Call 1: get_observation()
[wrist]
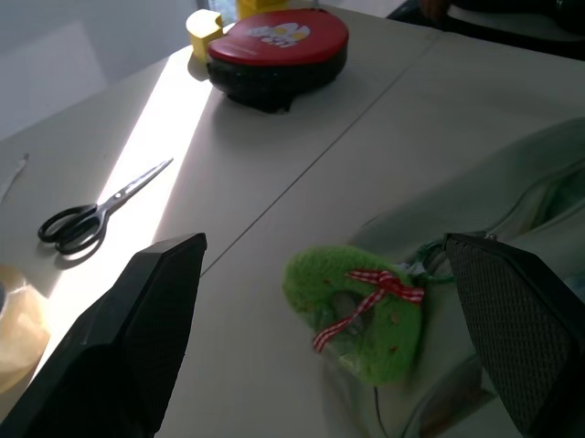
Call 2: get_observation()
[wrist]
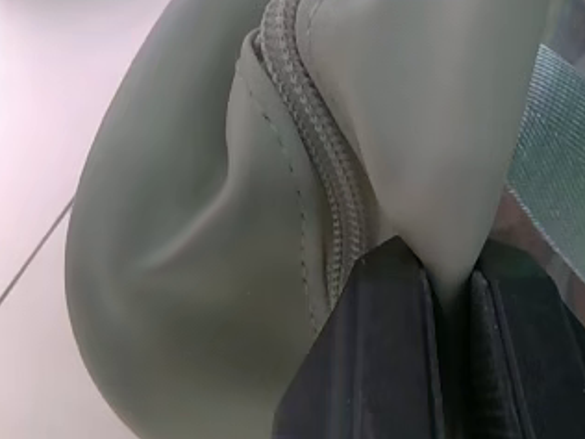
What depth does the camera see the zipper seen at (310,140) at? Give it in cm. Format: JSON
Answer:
{"answer_cm": 9.5}
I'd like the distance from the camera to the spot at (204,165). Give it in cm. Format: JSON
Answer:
{"answer_cm": 10.8}
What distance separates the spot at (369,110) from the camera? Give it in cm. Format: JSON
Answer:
{"answer_cm": 8.9}
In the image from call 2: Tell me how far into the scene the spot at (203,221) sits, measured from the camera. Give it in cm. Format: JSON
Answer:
{"answer_cm": 10.4}
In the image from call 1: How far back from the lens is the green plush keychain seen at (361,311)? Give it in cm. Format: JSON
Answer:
{"answer_cm": 18.4}
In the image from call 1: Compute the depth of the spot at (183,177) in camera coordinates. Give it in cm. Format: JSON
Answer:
{"answer_cm": 42.8}
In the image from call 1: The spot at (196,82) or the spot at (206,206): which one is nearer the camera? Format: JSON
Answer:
{"answer": "spot at (206,206)"}
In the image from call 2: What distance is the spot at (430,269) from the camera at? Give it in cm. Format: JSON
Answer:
{"answer_cm": 8.2}
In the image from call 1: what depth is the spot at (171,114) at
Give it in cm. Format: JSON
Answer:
{"answer_cm": 51.8}
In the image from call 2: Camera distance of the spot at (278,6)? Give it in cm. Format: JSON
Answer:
{"answer_cm": 9.9}
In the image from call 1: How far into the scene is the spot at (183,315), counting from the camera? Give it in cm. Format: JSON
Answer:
{"answer_cm": 8.1}
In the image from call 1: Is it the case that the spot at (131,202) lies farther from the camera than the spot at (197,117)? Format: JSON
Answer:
{"answer": false}
